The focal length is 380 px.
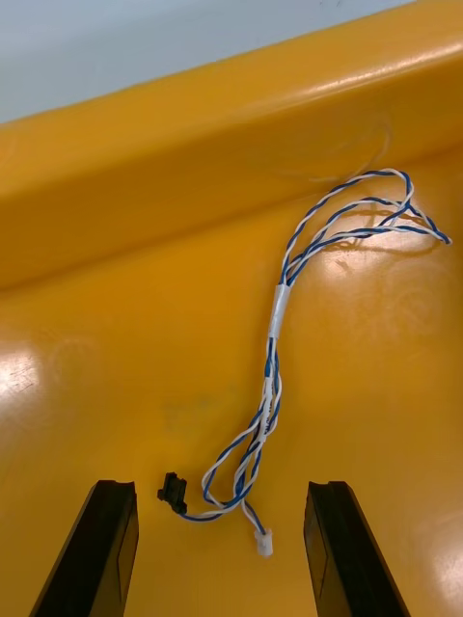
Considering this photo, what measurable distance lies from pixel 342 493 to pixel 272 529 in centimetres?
6.2

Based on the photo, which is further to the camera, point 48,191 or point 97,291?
point 97,291

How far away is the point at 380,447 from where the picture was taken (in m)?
0.146

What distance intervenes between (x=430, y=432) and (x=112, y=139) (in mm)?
149

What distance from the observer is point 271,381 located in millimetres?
138

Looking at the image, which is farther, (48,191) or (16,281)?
(16,281)

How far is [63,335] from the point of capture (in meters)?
0.143

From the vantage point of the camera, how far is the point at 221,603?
0.468 feet

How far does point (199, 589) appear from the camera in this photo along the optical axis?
5.61 inches

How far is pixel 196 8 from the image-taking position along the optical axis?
0.150m

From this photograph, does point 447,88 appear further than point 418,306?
No

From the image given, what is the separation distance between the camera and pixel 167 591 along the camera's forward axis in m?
0.142

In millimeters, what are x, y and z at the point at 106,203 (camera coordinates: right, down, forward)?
(-31, -27, 100)

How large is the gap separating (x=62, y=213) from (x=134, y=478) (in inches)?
3.93

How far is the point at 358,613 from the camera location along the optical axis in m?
0.067

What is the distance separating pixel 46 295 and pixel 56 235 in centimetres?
4.2

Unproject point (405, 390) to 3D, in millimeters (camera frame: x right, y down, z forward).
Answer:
(70, 32, 146)

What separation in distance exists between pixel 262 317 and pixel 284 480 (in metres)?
0.063

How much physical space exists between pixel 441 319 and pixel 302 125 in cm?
9.9

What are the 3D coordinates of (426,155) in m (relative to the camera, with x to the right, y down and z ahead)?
(0.078, -0.059, 0.145)

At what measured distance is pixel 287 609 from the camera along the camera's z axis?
0.143 meters
